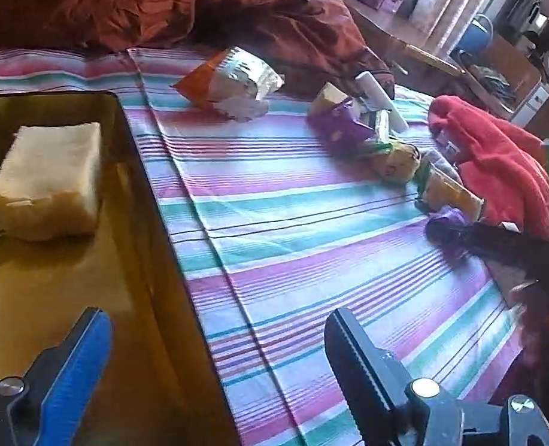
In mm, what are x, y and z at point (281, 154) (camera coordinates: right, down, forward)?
(8, -68, 365)

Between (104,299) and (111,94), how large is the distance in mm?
142

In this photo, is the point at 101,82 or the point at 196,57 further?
the point at 196,57

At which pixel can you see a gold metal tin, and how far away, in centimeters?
(130, 254), 22.0 centimeters

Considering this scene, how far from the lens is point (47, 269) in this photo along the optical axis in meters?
0.189

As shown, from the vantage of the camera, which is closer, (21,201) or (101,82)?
(21,201)

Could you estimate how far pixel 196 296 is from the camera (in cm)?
22.2

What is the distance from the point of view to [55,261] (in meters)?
0.194

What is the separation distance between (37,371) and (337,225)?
0.288 meters

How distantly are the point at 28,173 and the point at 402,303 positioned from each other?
301 millimetres

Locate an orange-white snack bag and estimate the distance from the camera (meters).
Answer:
(231,79), 0.316 meters

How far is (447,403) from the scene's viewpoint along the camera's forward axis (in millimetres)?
69

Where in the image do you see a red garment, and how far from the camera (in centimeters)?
(501, 160), 49.8 centimeters

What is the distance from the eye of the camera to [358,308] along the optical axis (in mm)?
280

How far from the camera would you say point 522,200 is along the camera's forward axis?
0.462 metres

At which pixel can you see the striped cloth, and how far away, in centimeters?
(285,226), 30.0 centimeters

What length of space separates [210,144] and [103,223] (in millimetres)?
134

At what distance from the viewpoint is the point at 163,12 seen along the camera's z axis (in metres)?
0.357

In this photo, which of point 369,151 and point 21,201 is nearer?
point 21,201

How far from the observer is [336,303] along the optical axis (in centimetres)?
27.3

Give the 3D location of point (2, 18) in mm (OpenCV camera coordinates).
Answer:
(-276, -216, 261)
